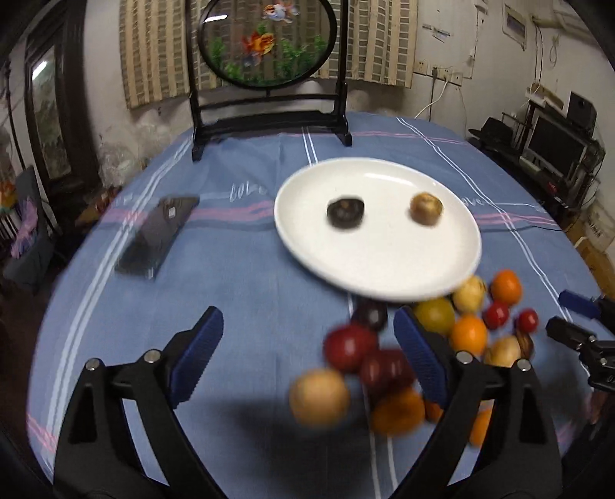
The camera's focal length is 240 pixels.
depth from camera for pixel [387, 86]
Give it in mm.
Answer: 967 millimetres.
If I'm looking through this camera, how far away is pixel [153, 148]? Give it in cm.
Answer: Somewhere near 105.1 centimetres.
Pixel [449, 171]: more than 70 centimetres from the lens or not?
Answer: no
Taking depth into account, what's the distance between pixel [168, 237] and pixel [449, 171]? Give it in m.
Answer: It's about 0.505 metres.
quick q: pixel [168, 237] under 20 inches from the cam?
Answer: yes
